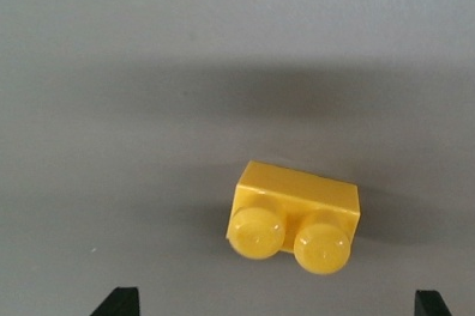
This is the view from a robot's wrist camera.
The block has a width of 0.061 m.
The image puts the block at a depth of 0.227 m.
